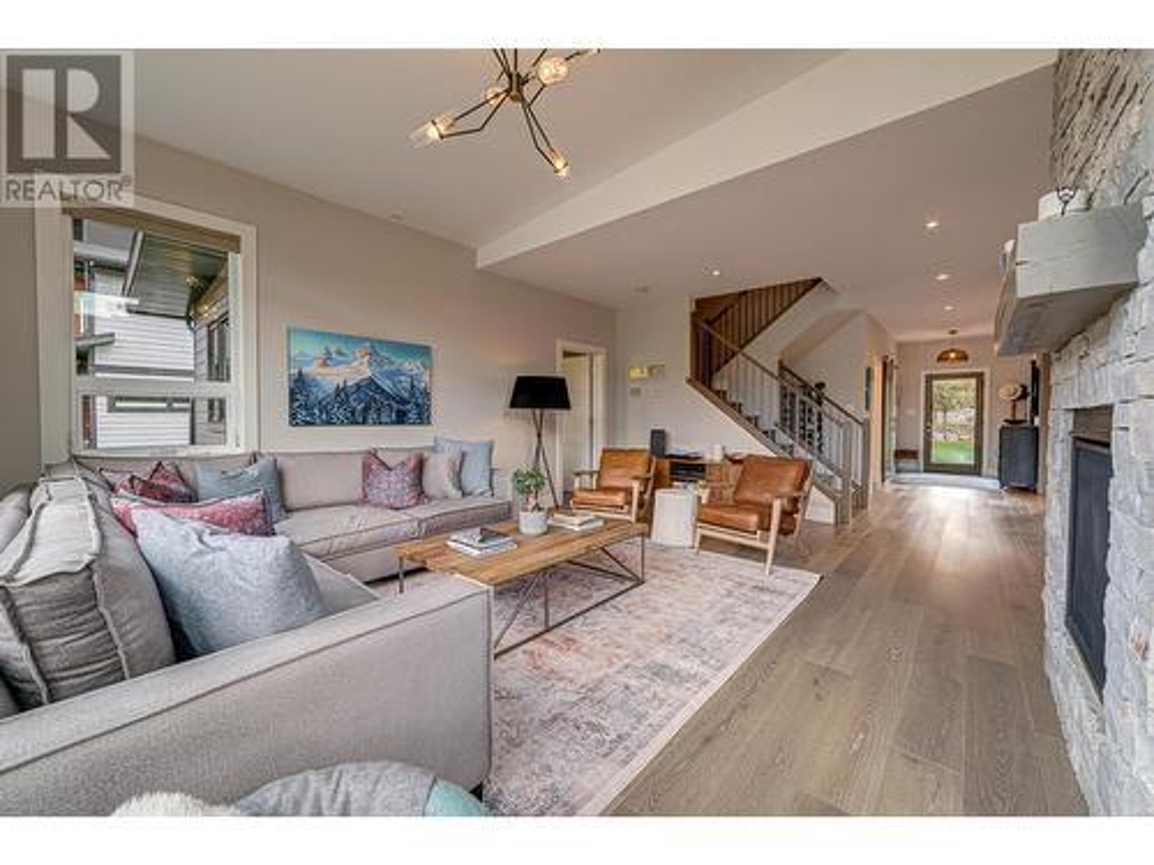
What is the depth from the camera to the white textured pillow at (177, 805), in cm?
66.1
